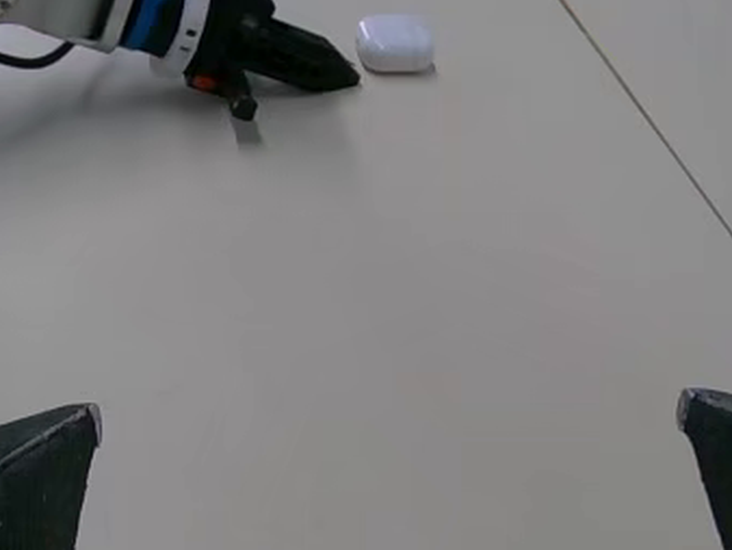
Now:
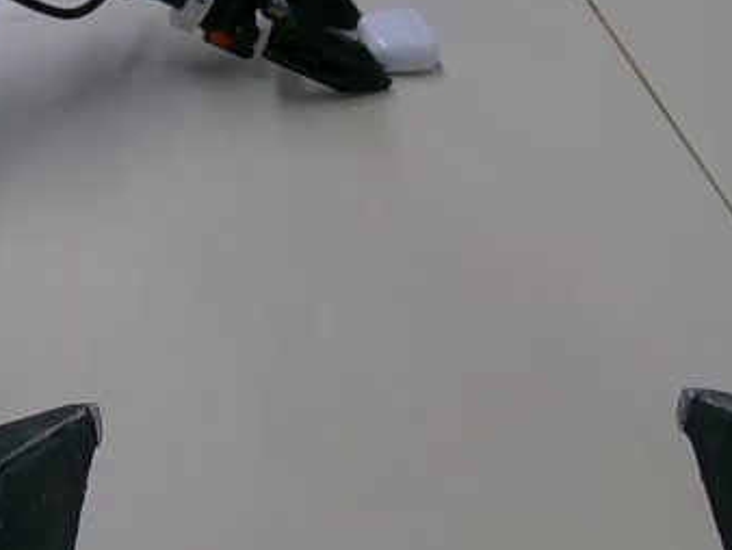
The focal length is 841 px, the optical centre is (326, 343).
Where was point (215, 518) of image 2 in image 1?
[224, 457]
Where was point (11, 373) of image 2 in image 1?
[27, 327]
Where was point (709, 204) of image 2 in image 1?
[687, 196]
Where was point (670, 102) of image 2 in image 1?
[650, 107]
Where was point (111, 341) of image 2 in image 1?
[123, 300]
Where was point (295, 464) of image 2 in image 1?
[300, 412]
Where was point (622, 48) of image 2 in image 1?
[605, 58]
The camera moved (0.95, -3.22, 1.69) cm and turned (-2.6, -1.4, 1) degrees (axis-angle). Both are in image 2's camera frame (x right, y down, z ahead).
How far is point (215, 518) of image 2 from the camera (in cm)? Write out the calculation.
Same point in image 1: (224, 457)
Lens distortion: small
With the camera's turn undone = (224, 457) rotated by (2.6, 1.4, -1) degrees = (247, 420)
Shift in y = 420 - 518 = -98 px
Pixels from centre = 420 - 343 = 77 px
Depth = (focal length * move down - pixels from centre * move ahead) / shift = (841 * (-3.22) - 77 * 1.69) / (-98) = (-2708.02 - 130.13) / (-98) = -2838.15 / (-98) = 29.0 cm
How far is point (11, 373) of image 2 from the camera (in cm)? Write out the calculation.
Same point in image 1: (27, 327)
Lens distortion: small
With the camera's turn undone = (27, 327) rotated by (2.6, 1.4, -1) degrees = (49, 294)
Shift in y = 294 - 373 = -79 px
Pixels from centre = 294 - 343 = -49 px
Depth = (focal length * move down - pixels from centre * move ahead) / shift = (841 * (-3.22) - (-49) * 1.69) / (-79) = (-2708.02 - (-82.81)) / (-79) = -2625.21 / (-79) = 33.2 cm
